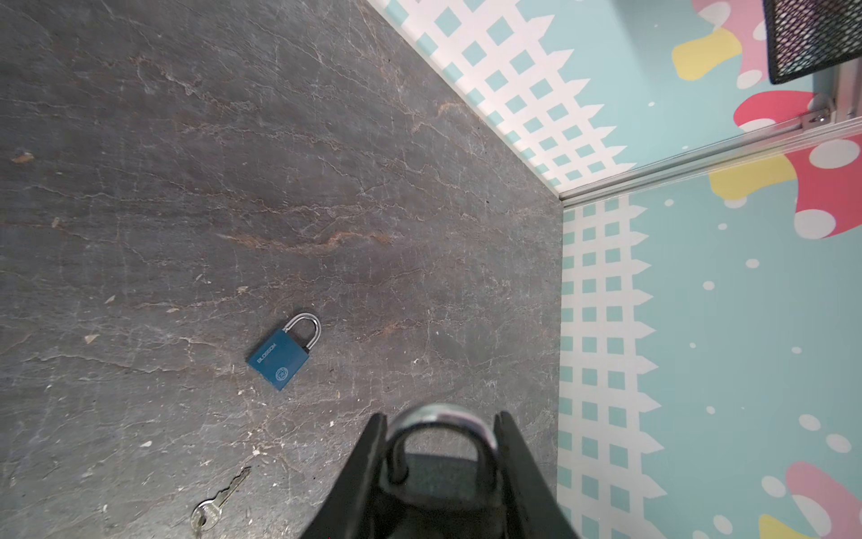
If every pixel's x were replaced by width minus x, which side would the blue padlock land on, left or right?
right

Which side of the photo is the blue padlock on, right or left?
left

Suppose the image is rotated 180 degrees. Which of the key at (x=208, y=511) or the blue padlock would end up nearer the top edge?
the key

